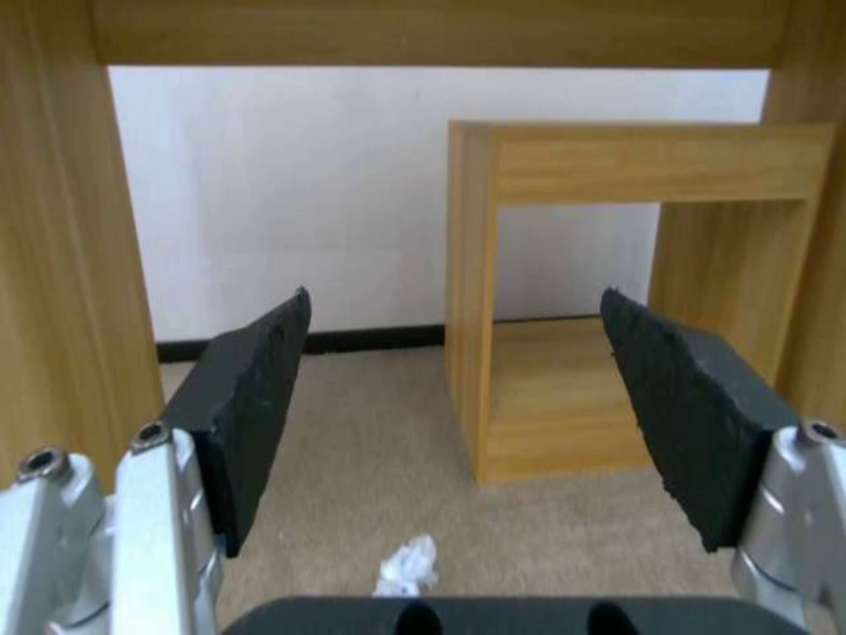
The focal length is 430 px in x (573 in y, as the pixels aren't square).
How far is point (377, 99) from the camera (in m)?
1.03
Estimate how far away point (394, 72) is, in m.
1.02
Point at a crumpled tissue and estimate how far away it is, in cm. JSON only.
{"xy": [407, 564], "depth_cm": 57.3}
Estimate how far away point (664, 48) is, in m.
0.82
